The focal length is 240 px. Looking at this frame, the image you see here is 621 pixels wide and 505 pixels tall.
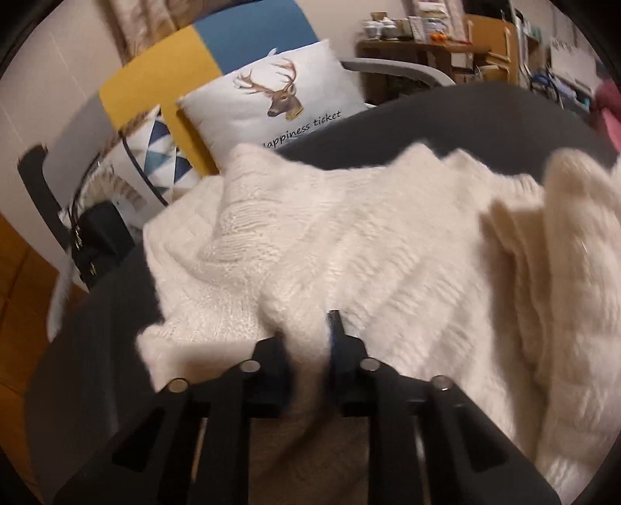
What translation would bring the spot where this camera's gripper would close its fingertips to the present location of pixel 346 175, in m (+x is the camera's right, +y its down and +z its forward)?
(0.031, -0.101, 0.047)

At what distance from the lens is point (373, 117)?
247 mm

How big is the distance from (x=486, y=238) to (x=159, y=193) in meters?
0.696

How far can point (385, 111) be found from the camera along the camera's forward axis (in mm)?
251

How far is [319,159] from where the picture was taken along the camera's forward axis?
221mm

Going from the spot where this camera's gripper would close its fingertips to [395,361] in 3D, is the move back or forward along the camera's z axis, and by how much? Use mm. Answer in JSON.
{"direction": "back", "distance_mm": 34}

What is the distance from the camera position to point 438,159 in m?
0.169

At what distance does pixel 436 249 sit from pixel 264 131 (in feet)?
1.963

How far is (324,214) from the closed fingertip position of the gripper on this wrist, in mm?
68

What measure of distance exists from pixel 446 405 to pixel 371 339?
0.182 feet

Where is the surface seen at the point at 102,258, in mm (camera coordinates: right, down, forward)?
(-545, -2, 464)

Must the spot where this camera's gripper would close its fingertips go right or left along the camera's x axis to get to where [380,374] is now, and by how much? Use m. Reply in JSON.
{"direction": "right", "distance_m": 0.024}

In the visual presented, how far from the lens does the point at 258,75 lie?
0.515m

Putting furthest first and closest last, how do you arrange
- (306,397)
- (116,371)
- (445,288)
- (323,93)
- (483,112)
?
(323,93), (483,112), (116,371), (445,288), (306,397)

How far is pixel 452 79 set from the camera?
37.7cm

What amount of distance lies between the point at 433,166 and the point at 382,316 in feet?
0.440

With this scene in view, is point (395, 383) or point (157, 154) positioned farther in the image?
point (157, 154)

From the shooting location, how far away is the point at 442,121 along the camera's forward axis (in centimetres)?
20.6

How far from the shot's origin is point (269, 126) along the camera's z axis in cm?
57.5

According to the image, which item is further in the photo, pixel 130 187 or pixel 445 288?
pixel 130 187

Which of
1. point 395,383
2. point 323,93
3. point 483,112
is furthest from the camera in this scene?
point 323,93

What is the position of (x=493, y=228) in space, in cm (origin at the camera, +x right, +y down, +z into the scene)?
(12.0, -2.0, 11.7)

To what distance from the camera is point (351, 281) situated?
0.411ft

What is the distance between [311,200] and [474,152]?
16.4 cm

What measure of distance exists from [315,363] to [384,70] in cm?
76.6

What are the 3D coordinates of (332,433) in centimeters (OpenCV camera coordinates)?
(1.1, 7.6, 8.3)

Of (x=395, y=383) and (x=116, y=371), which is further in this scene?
(x=116, y=371)
